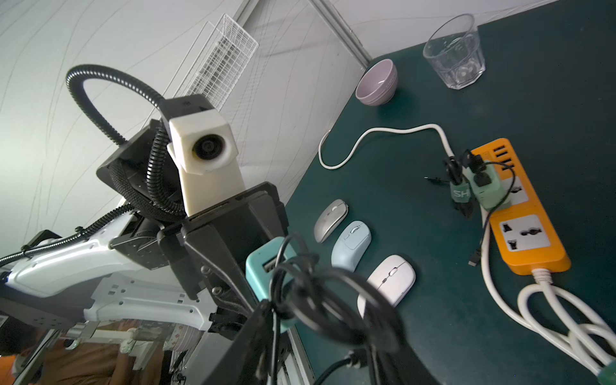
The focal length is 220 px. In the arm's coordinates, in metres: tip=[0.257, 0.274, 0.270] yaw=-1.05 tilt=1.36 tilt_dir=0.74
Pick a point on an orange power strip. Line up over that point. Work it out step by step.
Orange power strip: pixel (529, 243)
Spot straight below the gripper: (494, 381)
Offset right in the picture ≈ 0.093 m
Offset up in the picture ≈ 0.095 m
Picture right, in the arm's axes = (cos(yaw), sin(yaw)) = (cos(-1.05), sin(-1.05)) = (0.498, -0.867)
Picture up, in the arm's axes = (-sin(yaw), cos(yaw)) = (0.867, 0.498)
Move = offset right × picture right + offset up × picture up = 0.093 × (0.498, -0.867) + 0.095 × (0.867, 0.498) = (0.129, -0.033) m
New position = tip + move = (0.257, 0.274) + (0.129, -0.033) = (0.386, 0.241) m
Distance to move = √(0.129² + (-0.033)²) = 0.133 m
Lined up before the move (within 0.02 m)? 0.133 ≥ 0.02, so no
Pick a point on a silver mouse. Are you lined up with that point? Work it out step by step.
Silver mouse: pixel (337, 211)
Spot straight below the gripper: (494, 381)
Offset right in the picture ≈ -0.164 m
Offset up in the picture ≈ 0.295 m
Picture right, in the arm's axes = (cos(yaw), sin(yaw)) = (cos(-1.05), sin(-1.05)) = (0.498, -0.867)
Picture up, in the arm's axes = (-sin(yaw), cos(yaw)) = (0.867, 0.498)
Move = offset right × picture right + offset up × picture up = -0.164 × (0.498, -0.867) + 0.295 × (0.867, 0.498) = (0.174, 0.289) m
New position = tip + move = (0.257, 0.274) + (0.174, 0.289) = (0.431, 0.563) m
Distance to move = √(0.174² + 0.289²) = 0.337 m
Lined up (within 0.02 m)? 0.337 ≥ 0.02, so no
